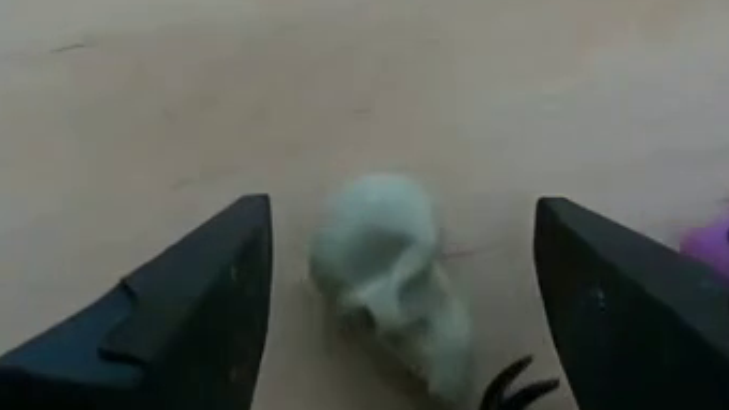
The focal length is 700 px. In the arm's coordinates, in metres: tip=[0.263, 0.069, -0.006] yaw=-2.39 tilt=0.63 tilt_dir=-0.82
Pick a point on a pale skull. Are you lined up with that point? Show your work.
Pale skull: pixel (395, 282)
Where the gripper would land if lowered straight down: (407, 226)
Error right in the picture ≈ -0.003 m
Error up in the picture ≈ -0.009 m
Picture right, in the arm's axes = (cos(yaw), sin(yaw)) = (cos(-2.39), sin(-2.39)) = (-0.731, -0.683)
Picture up, in the arm's axes = (-sin(yaw), cos(yaw)) = (0.683, -0.731)
Move = error right × picture right + error up × picture up = -0.003 × (-0.731, -0.683) + (-0.009) × (0.683, -0.731) = (-0.004, 0.009) m
Target = tip + move = (0.263, 0.069) + (-0.004, 0.009) = (0.259, 0.078) m
Length of the move = √((-0.004)² + 0.009²) = 0.010 m
Lined up (within 0.02 m)? 0.010 < 0.02, so yes
